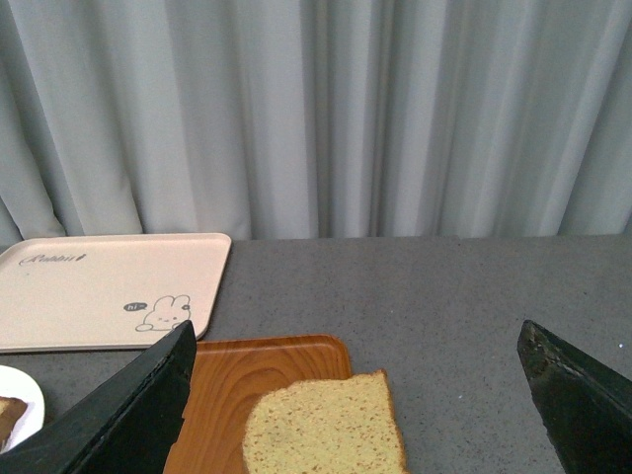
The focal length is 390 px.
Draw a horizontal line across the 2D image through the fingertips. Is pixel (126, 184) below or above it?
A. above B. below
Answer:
A
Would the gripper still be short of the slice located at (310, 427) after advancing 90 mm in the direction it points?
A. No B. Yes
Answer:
B
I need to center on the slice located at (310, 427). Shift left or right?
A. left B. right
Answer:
A
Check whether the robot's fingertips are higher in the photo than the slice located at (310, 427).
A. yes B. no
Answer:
A
